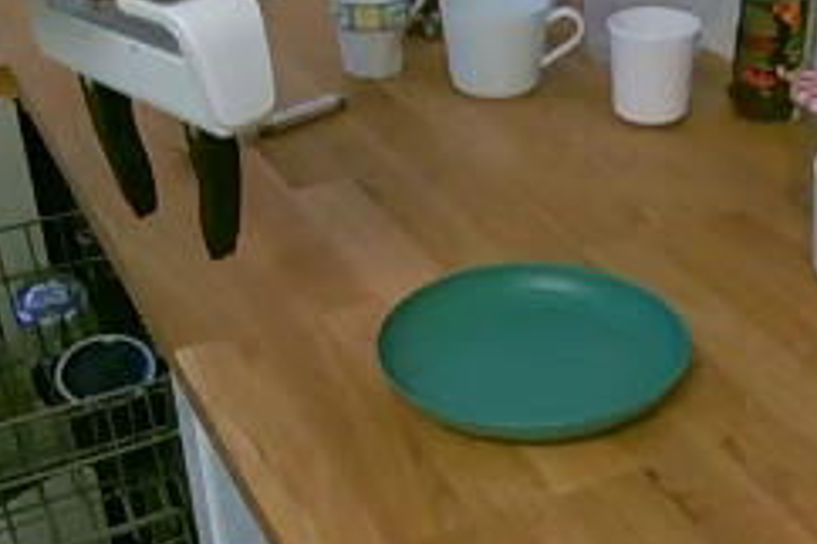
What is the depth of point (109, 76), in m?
0.75
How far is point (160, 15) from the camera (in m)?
0.66
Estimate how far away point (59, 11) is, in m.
0.76
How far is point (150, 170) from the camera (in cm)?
82.7
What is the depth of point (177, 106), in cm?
71.1
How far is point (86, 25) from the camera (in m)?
0.74
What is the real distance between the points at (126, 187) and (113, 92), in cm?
6.2
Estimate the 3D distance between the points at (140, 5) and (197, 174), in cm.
10.7
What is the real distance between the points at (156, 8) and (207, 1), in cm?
2.5
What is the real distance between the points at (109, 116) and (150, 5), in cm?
14.5
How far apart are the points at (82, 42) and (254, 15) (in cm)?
13.7
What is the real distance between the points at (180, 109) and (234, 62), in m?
0.05
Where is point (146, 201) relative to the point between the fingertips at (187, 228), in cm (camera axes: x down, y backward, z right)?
-1.9, -1.9, -3.1
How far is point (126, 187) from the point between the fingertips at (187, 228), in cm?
4.8
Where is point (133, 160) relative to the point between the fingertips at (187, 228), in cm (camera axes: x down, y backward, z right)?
-4.2, -0.1, -3.4
